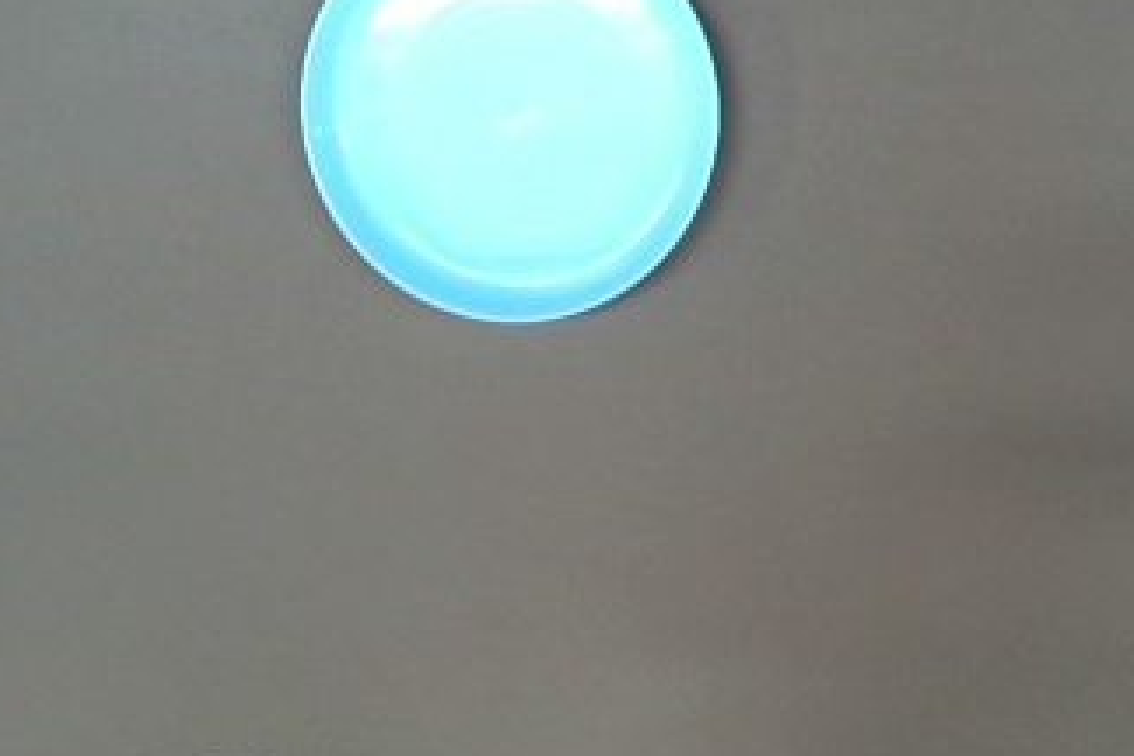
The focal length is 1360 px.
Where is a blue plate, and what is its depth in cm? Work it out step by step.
Location: (509, 110)
Opposite edges: (302, 110), (722, 110)
Size in pixels = 722 − 302 = 420 px
Physical size ≈ 18.7 cm
Distance from the camera = focal length × physical size ÷ size in pixels = 1360 × 18.7 ÷ 420 = 60.6 cm
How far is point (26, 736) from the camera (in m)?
0.683
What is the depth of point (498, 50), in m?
0.599
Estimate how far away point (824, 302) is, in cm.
62.0
